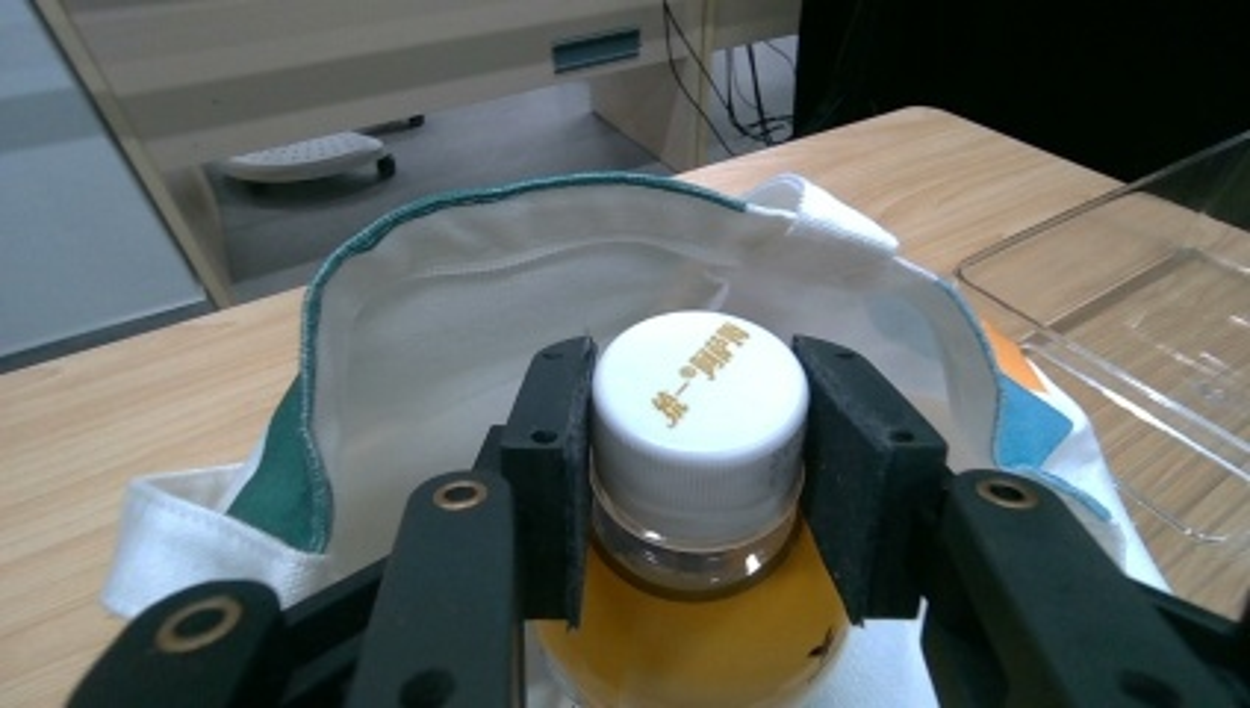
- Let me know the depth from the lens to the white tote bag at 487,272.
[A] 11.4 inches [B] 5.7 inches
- B
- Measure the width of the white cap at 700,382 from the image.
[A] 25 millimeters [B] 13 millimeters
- A
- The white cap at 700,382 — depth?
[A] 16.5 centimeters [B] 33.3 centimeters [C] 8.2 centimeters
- C
